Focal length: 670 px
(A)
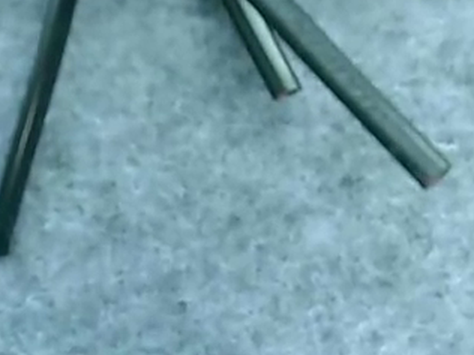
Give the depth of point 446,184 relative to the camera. 12.4 cm.
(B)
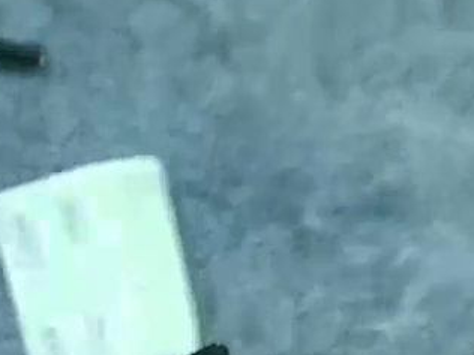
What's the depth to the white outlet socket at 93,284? 14.6 cm.
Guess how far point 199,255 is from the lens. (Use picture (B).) 14.2 cm.
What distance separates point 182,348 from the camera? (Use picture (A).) 12.0 cm.
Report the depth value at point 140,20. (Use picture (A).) 12.4 cm.
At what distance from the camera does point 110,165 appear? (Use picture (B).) 14.3 cm.
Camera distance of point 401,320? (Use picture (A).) 12.2 cm.
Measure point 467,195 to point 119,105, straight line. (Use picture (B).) 7.2 cm.
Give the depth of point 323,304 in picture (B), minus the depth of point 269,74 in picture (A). 2.2 cm.
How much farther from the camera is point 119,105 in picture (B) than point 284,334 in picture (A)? 2.0 cm.
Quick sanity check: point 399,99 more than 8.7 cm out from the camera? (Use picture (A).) Yes.
